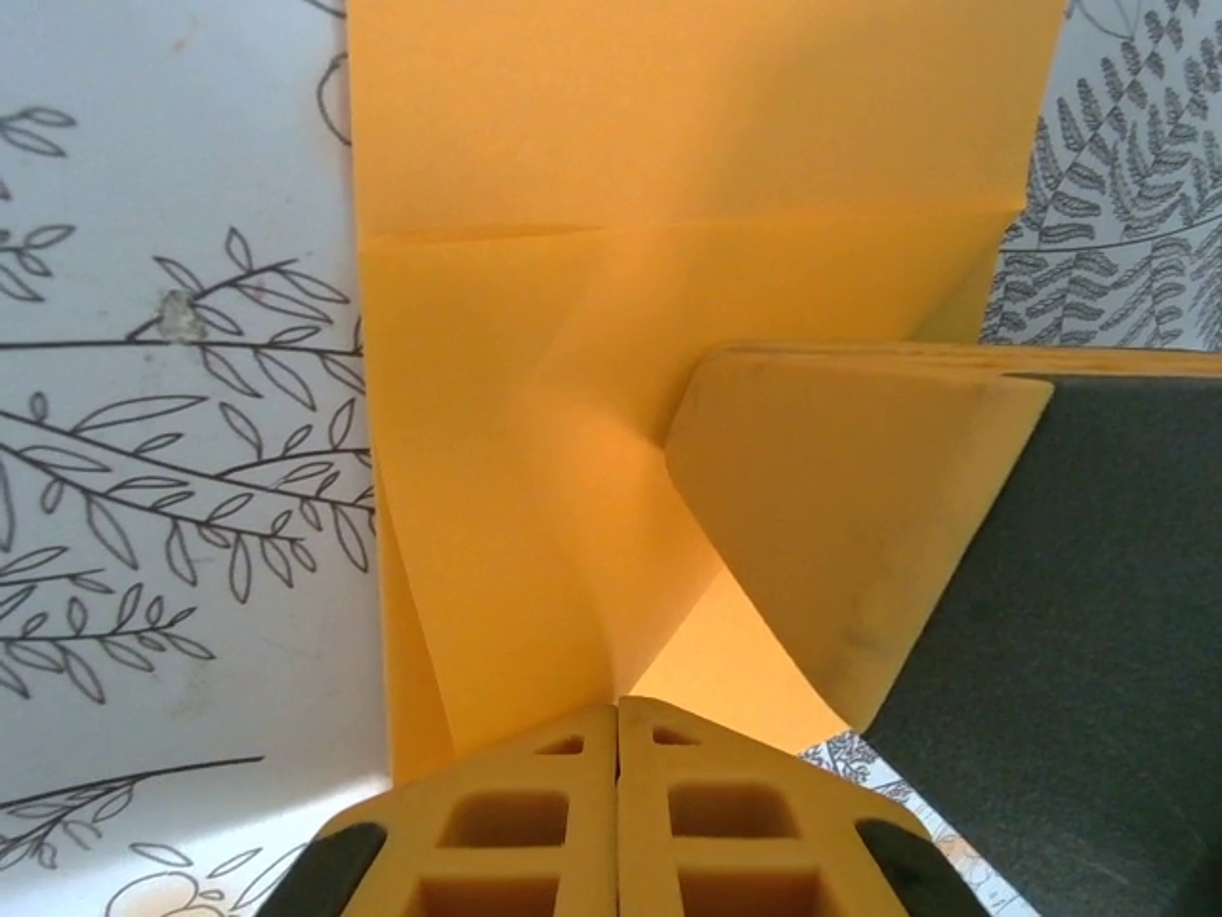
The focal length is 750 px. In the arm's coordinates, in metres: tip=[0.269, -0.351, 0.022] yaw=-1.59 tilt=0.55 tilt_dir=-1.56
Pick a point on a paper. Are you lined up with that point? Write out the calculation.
Paper: at (608, 191)
Going straight down, the gripper lands at: (585, 699)
Error right in the image ≈ 0.007 m
Error up in the image ≈ 0.064 m
Image right, in the arm's axes = (cos(yaw), sin(yaw)) = (cos(-1.59), sin(-1.59)) = (-0.019, -1.000)
Image up, in the arm's axes = (-sin(yaw), cos(yaw)) = (1.000, -0.019)
Move = error right · image right + error up · image up = 0.007 · (-0.019, -1.000) + 0.064 · (1.000, -0.019) = (0.064, -0.008) m
Target = tip + move = (0.269, -0.351) + (0.064, -0.008) = (0.333, -0.359) m
Length of the move = √(0.064² + (-0.008)²) = 0.064 m
Lined up (within 0.02 m)? 0.064 ≥ 0.02, so no
